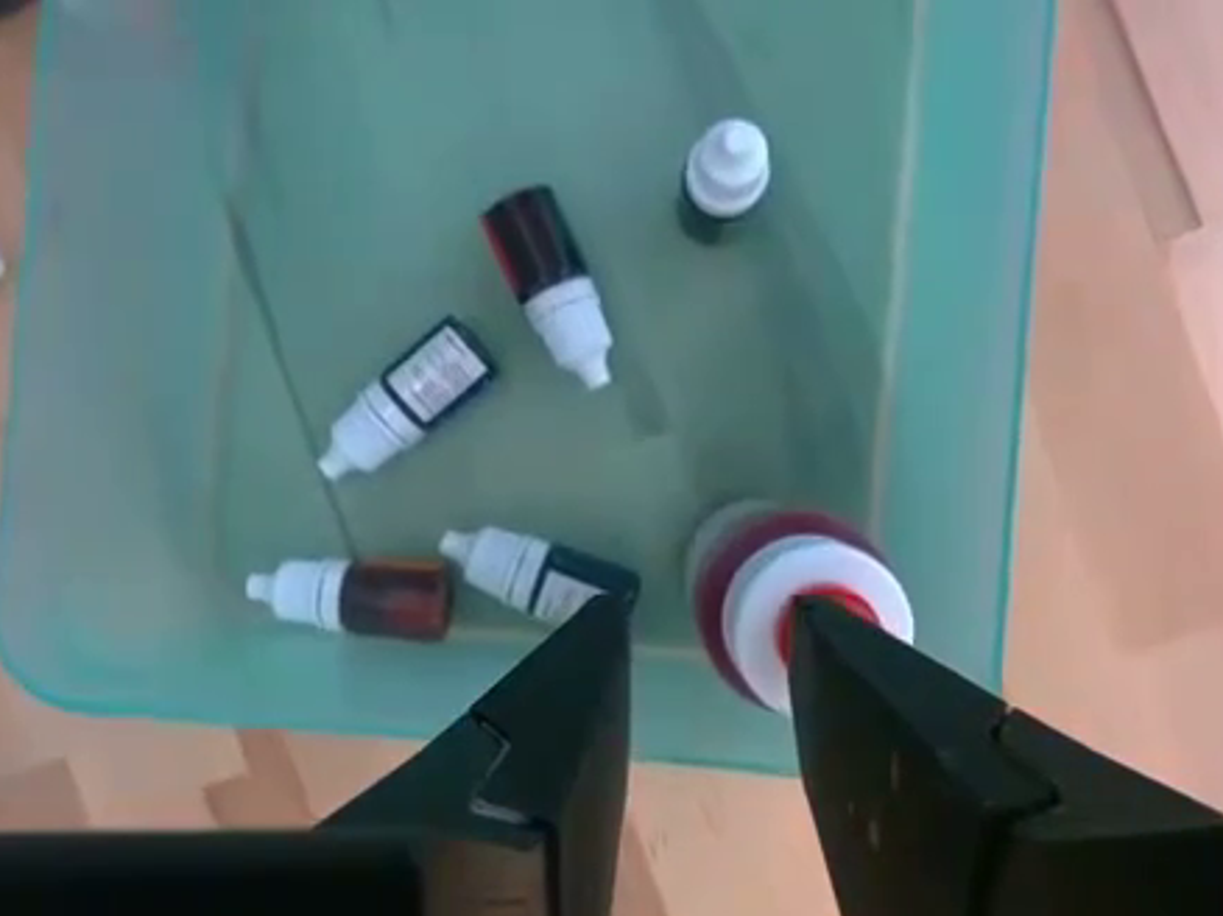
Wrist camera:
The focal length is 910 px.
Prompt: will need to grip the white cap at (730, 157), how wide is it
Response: 0.7 inches.

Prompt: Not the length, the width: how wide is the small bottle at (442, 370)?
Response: 0.7 inches.

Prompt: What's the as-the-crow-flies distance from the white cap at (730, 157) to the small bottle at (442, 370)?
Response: 3.2 inches.

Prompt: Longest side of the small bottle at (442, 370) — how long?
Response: 2.0 inches.

